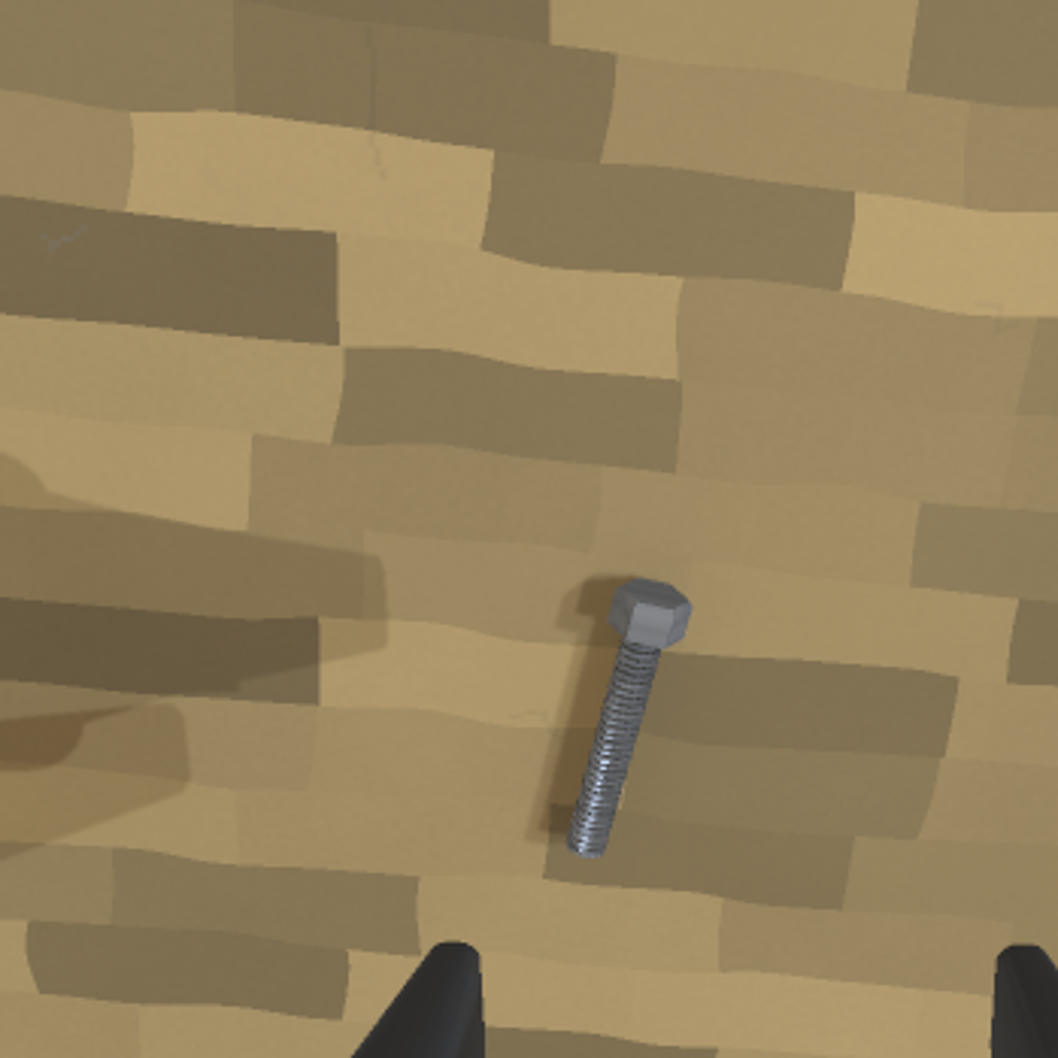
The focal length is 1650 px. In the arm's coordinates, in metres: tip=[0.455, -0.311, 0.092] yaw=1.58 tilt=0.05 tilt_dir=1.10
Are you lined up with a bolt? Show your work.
Bolt: at (644, 638)
Going straight down, the gripper lands at: (712, 580)
Gap right in the image ~ -0.006 m
Gap up in the image ~ -0.003 m
Image right, in the arm's axes = (cos(yaw), sin(yaw)) = (cos(1.58), sin(1.58)) = (-0.009, 1.000)
Image up, in the arm's axes = (-sin(yaw), cos(yaw)) = (-1.000, -0.009)
Move = gap right * image right + gap up * image up = -0.006 * (-0.009, 1.000) + (-0.003) * (-1.000, -0.009) = (0.003, -0.006) m
Goal = tip + move = (0.455, -0.311) + (0.003, -0.006) = (0.458, -0.317) m
Distance to move = sqrt(0.003**2 + (-0.006)**2) = 0.007 m
Lined up (within 0.02 m)? 0.007 < 0.02, so yes
